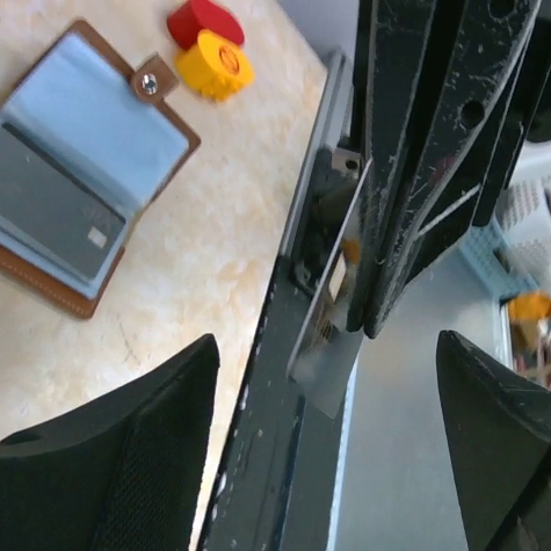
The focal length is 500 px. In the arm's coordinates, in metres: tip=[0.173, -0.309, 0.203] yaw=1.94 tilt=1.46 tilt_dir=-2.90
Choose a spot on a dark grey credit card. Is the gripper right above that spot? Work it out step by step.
Dark grey credit card: at (27, 190)
Going straight down, the gripper lands at: (43, 435)
Error right in the image ~ -0.051 m
Error up in the image ~ 0.121 m
Image right, in the arm's axes = (cos(yaw), sin(yaw)) = (cos(1.94), sin(1.94)) = (-0.361, 0.933)
Image up, in the arm's axes = (-sin(yaw), cos(yaw)) = (-0.933, -0.361)
Move = error right * image right + error up * image up = -0.051 * (-0.361, 0.933) + 0.121 * (-0.933, -0.361) = (-0.094, -0.091) m
Goal = tip + move = (0.173, -0.309) + (-0.094, -0.091) = (0.079, -0.400) m
Distance to move = sqrt((-0.094)**2 + (-0.091)**2) = 0.131 m
Lined up (within 0.02 m)? 0.131 >= 0.02, so no
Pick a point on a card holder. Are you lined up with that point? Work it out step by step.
Card holder: at (125, 174)
Going straight down, the gripper lands at: (43, 435)
Error right in the image ~ -0.004 m
Error up in the image ~ 0.162 m
Image right, in the arm's axes = (cos(yaw), sin(yaw)) = (cos(1.94), sin(1.94)) = (-0.361, 0.933)
Image up, in the arm's axes = (-sin(yaw), cos(yaw)) = (-0.933, -0.361)
Move = error right * image right + error up * image up = -0.004 * (-0.361, 0.933) + 0.162 * (-0.933, -0.361) = (-0.150, -0.062) m
Goal = tip + move = (0.173, -0.309) + (-0.150, -0.062) = (0.023, -0.371) m
Distance to move = sqrt((-0.150)**2 + (-0.062)**2) = 0.162 m
Lined up (within 0.02 m)? 0.162 >= 0.02, so no
